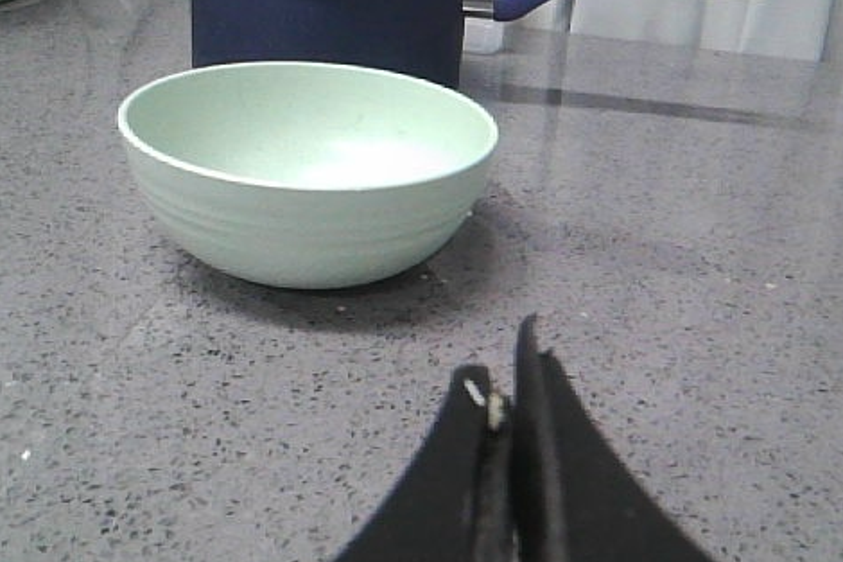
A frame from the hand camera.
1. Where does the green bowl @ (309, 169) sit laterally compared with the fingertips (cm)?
Just about 8.5 cm to the left.
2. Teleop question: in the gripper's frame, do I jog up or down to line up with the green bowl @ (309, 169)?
It's down in the gripper's frame.
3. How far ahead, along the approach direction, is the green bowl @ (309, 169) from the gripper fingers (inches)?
10.4 in forward.
